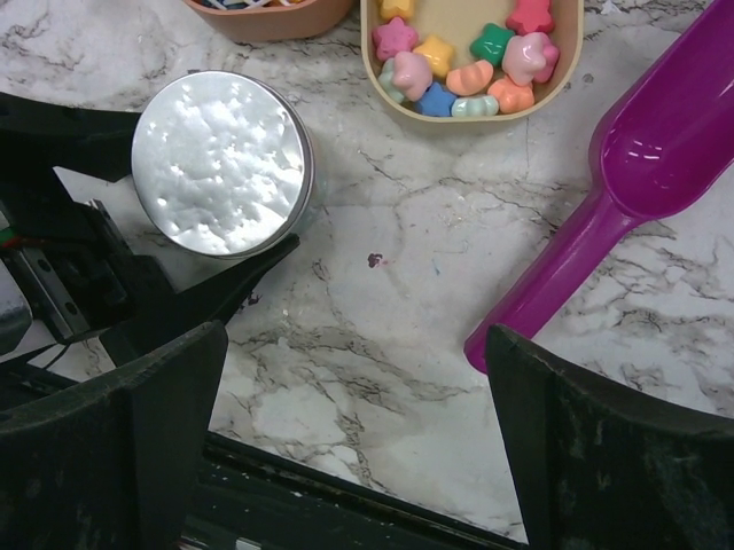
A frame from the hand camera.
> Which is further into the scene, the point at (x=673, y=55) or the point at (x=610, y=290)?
the point at (x=610, y=290)
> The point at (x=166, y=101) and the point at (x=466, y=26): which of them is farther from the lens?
the point at (x=466, y=26)
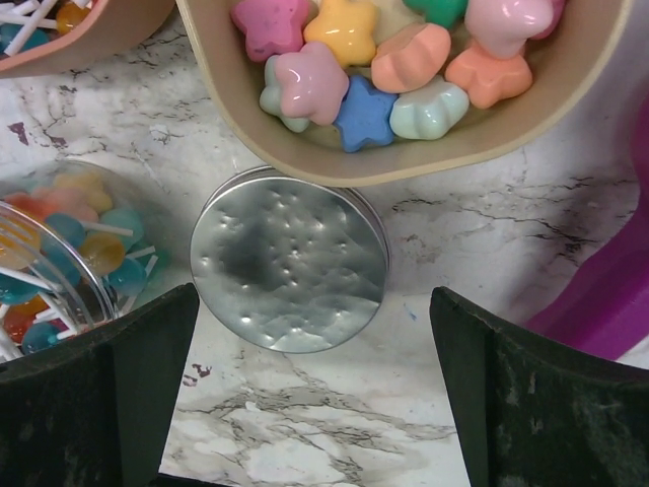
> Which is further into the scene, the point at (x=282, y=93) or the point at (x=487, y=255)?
the point at (x=487, y=255)
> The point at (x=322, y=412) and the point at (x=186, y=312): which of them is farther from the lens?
the point at (x=322, y=412)
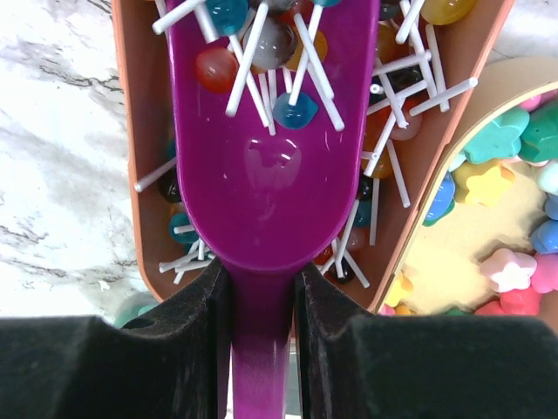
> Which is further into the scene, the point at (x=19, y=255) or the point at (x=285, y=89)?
the point at (x=19, y=255)
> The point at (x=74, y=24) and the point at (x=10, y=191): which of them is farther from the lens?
the point at (x=10, y=191)
